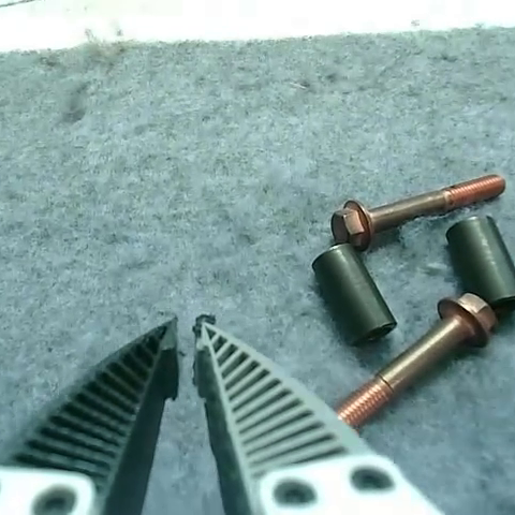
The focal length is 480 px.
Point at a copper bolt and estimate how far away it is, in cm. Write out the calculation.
Position in the image: (468, 319)
Endpoints: (348, 397), (488, 306)
Size in the image = √((488 - 348)² + (397 - 306)²) = 167 px
Actual size ≈ 5.8 cm
Distance = focal length · actual size / size in the image = 480 · 5.8 / 167 = 16.7 cm
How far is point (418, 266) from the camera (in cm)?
19.3
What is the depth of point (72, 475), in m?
0.076
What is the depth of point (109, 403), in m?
0.096
